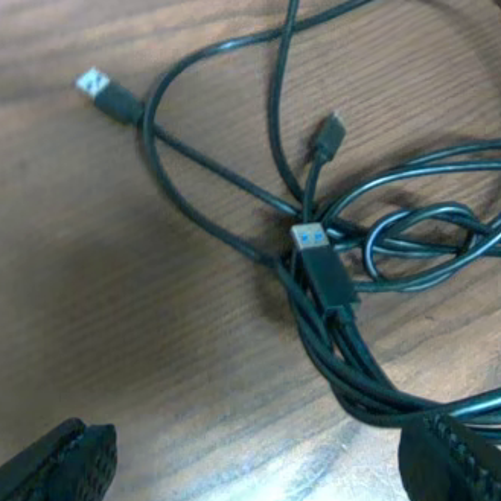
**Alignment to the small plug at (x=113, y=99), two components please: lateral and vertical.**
You'd go 6.5 centimetres left and 4.5 centimetres up.

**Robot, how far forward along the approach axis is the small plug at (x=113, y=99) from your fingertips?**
Around 16.4 centimetres forward.

